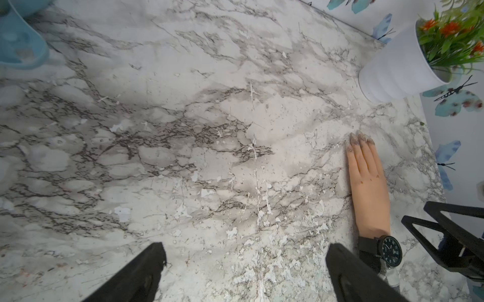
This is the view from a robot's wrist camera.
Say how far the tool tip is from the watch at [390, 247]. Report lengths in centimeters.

Roughly 29.5 centimeters.

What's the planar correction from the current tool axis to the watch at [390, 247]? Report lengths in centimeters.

Right: 22.8 centimeters / down: 15.1 centimeters.

